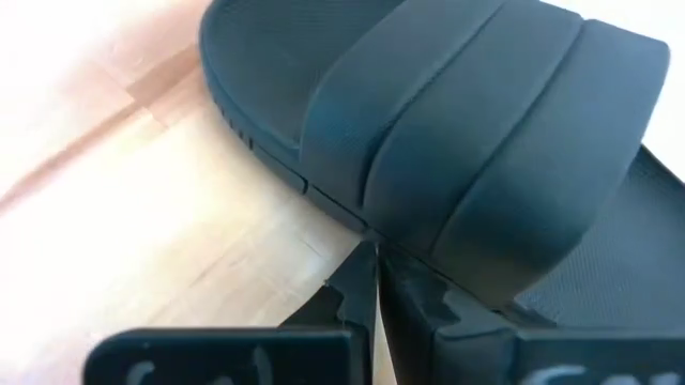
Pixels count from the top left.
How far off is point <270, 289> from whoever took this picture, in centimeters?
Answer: 11 cm
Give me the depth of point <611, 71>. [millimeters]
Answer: 84 mm
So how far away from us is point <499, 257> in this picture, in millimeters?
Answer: 84 mm
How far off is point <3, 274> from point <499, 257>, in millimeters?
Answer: 136 mm
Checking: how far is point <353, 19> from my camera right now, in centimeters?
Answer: 13 cm
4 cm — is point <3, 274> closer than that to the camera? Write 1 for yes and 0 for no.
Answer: 0
